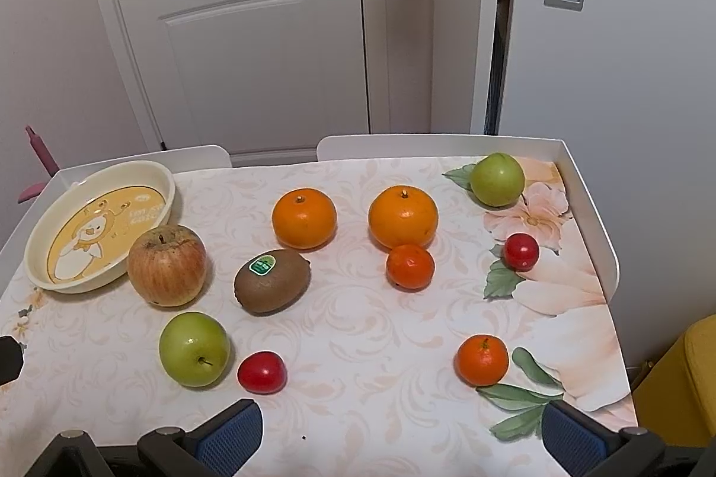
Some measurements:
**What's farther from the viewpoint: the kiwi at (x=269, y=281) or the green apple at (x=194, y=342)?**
kiwi

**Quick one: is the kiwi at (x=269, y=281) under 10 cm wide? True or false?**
True

